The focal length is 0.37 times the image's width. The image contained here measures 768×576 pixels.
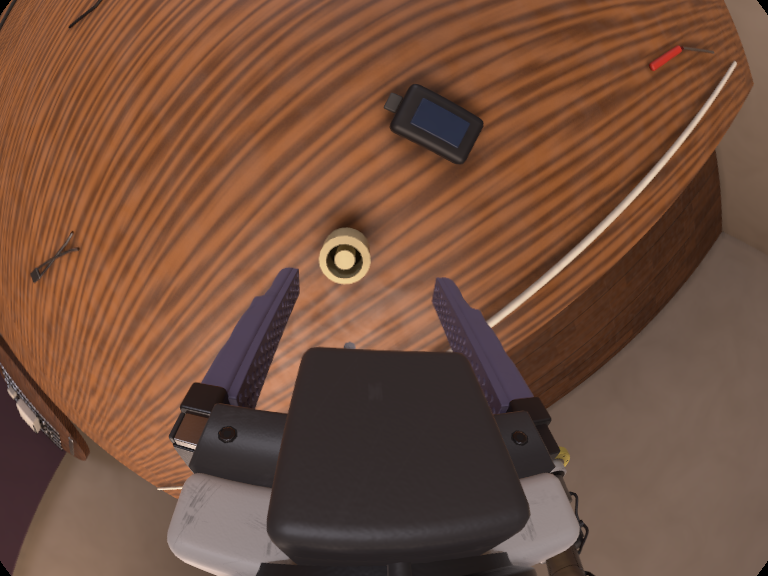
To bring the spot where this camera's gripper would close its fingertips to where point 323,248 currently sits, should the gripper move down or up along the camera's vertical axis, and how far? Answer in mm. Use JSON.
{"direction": "up", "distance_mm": 40}

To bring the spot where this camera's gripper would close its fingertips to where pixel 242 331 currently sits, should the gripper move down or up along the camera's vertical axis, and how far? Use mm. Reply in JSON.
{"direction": "down", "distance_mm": 18}

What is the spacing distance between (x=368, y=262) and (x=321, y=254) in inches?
2.02

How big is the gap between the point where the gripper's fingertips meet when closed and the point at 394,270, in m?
0.18

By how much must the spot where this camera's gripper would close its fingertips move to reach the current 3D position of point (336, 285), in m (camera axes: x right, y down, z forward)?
(-0.050, -0.001, 0.186)

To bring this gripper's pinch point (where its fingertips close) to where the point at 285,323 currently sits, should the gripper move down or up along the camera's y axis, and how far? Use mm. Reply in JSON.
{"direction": "down", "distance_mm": 19}

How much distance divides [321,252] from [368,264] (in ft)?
0.17

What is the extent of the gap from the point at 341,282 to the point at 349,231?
0.06 m

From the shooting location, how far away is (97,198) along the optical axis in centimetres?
26.0

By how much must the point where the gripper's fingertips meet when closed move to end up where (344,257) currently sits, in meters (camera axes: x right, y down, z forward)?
(-0.033, -0.031, 0.135)

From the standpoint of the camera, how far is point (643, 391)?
122.8cm

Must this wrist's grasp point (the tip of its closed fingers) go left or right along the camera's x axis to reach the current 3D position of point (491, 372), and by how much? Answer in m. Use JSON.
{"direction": "right", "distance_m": 0.049}

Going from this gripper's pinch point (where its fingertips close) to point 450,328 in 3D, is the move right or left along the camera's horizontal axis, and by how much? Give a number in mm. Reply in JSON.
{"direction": "right", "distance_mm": 42}

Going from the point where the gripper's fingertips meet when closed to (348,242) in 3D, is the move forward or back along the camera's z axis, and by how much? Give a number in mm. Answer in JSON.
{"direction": "forward", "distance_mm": 124}

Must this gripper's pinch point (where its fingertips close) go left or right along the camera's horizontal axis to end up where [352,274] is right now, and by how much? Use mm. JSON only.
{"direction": "left", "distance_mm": 25}

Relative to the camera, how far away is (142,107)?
220 millimetres

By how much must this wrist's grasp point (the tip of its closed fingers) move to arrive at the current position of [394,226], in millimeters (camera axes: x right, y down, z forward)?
(22, -70, 157)

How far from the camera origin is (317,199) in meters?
0.30

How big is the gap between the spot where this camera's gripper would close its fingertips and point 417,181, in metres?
0.19

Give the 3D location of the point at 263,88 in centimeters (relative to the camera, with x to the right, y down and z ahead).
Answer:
(-13.4, -22.1, 24.1)
